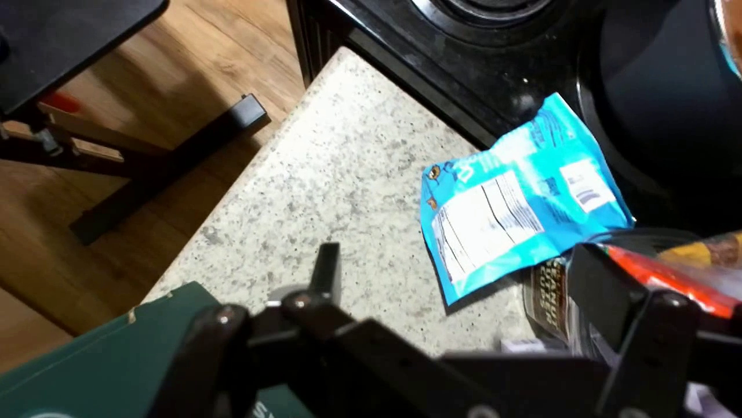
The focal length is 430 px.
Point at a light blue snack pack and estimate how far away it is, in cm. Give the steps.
Position in the image: (519, 199)
Edge pixels: (423, 233), (602, 156)
Size in the image = sqrt((602 - 423)^2 + (233 - 156)^2) = 195 px
True size: about 16.3 cm
Depth = focal length * true size / size in the image = 430 * 16.3 / 195 = 35.9 cm
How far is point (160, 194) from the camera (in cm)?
122.1
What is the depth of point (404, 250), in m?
0.436
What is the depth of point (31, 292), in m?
1.165
